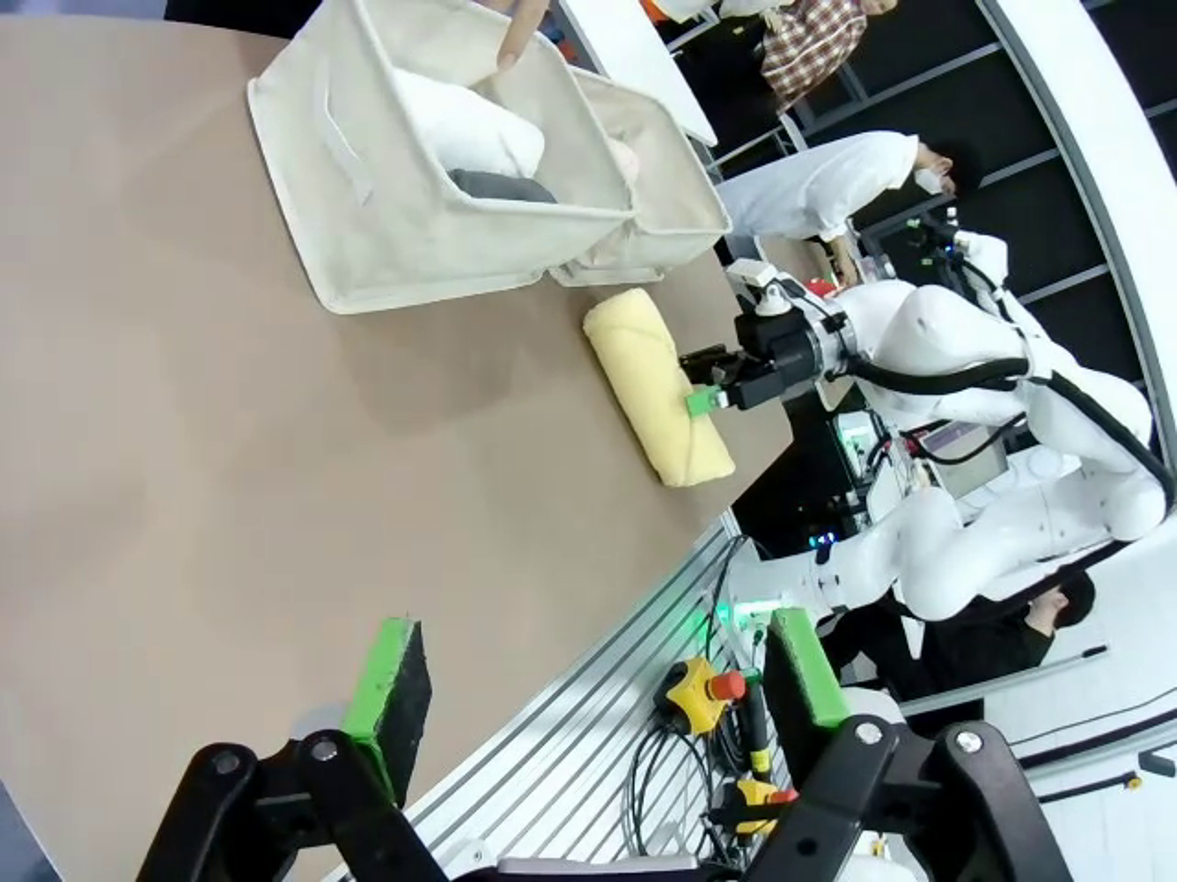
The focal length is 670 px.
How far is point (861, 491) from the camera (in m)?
1.966
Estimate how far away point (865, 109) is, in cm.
333.4
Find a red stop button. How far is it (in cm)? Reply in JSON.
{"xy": [718, 689], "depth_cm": 81.5}
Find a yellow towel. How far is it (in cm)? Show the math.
Location: (657, 386)
Edge pixels: (609, 297), (700, 482)
Size in the image = sqrt((700 - 609)**2 + (482 - 297)**2) = 206 px
Physical size ~ 21.7 cm
Distance from the camera = focal length * physical size / size in the image = 670 * 21.7 / 206 = 70.6 cm
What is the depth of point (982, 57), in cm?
284.6
